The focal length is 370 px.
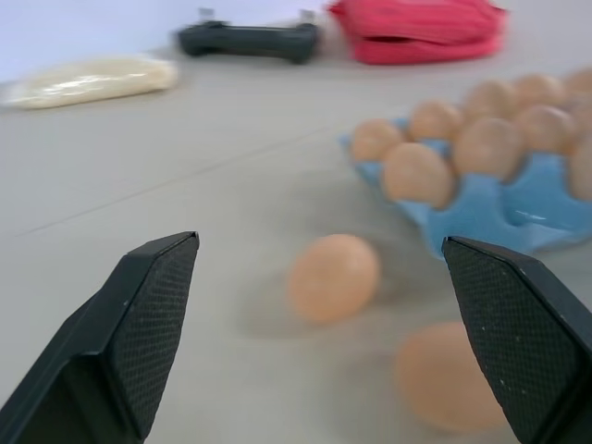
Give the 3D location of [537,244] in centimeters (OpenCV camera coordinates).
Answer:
(11.3, 1.0, 16.8)

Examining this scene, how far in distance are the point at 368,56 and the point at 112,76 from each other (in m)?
0.320

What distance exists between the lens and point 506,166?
7.80 inches

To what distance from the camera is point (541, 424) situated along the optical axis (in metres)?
0.063

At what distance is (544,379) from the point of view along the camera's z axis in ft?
0.204

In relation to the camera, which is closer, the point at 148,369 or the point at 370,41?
the point at 148,369

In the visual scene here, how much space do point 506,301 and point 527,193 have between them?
0.154 m

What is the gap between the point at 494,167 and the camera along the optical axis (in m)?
0.198

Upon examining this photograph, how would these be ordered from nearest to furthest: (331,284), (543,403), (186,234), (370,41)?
(543,403), (186,234), (331,284), (370,41)

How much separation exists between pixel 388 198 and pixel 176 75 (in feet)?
1.205

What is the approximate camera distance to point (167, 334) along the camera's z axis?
0.255 ft

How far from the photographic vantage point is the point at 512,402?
7.0 cm

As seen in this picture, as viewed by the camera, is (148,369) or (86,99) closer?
(148,369)

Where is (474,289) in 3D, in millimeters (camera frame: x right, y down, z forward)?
(42, 16, 86)

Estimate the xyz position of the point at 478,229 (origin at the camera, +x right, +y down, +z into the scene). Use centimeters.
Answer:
(9.5, 0.3, 18.9)

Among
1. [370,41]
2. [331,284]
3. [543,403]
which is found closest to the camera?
[543,403]

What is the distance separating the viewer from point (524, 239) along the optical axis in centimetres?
17.2

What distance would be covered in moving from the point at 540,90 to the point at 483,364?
9.72 inches

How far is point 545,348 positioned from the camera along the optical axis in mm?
62

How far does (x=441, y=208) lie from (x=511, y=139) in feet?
0.182

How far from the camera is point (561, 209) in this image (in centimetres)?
19.1
